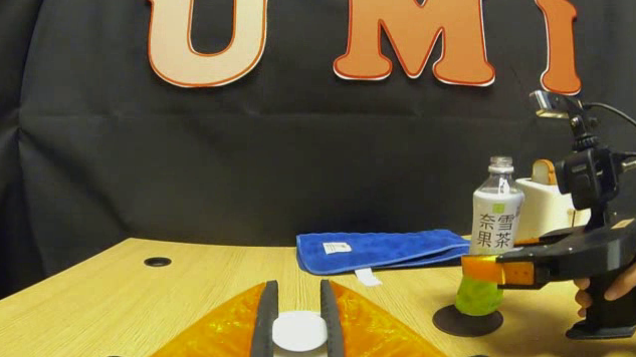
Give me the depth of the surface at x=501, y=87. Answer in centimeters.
Its depth is about 57.8 centimeters.
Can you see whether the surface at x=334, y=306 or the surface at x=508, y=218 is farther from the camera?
That's the surface at x=508, y=218.
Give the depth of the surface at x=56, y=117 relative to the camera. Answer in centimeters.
It's roughly 53.1 centimeters from the lens.
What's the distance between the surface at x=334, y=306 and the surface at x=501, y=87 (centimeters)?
Just about 65.2 centimeters.
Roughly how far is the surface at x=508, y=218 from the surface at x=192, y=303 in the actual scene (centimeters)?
43.5 centimeters or so.
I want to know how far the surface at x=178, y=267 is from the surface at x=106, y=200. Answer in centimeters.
About 26.3 centimeters apart.
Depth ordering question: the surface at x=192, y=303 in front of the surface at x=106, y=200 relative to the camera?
Yes
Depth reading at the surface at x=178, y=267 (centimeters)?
About 54.5 centimeters.
